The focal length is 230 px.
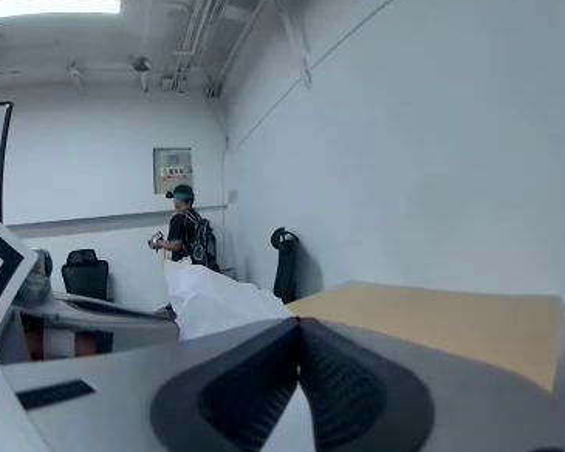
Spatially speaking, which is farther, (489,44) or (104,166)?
(104,166)

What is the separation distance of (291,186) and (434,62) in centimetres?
126.7

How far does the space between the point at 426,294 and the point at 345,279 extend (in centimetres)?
57.6

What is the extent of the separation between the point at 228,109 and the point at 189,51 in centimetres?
87.8

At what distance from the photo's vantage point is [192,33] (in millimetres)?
1857

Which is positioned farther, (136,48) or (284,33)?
(136,48)

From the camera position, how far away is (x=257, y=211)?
237.7 centimetres

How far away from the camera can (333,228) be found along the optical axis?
1454 millimetres

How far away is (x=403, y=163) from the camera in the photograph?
0.971 m

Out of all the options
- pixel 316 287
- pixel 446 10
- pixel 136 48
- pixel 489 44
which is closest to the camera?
pixel 489 44

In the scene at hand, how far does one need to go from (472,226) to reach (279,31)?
2.080 metres

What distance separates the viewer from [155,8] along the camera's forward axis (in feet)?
5.023

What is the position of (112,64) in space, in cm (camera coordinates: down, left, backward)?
(-180.9, 204.2, -204.0)

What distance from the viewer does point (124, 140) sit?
8.066 feet

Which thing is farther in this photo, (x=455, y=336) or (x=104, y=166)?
(x=104, y=166)

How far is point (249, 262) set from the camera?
108.75 inches

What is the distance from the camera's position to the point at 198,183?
9.349 ft

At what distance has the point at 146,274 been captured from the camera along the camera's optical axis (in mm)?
2639

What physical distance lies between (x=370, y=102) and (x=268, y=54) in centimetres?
135.6

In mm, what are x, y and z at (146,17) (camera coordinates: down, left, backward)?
(-1749, 1236, -1424)

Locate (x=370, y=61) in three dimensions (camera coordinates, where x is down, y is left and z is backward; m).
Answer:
(-0.864, -0.455, -0.994)

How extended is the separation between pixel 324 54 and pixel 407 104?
748mm

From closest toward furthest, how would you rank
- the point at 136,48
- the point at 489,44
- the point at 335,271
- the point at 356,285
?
the point at 489,44
the point at 356,285
the point at 335,271
the point at 136,48
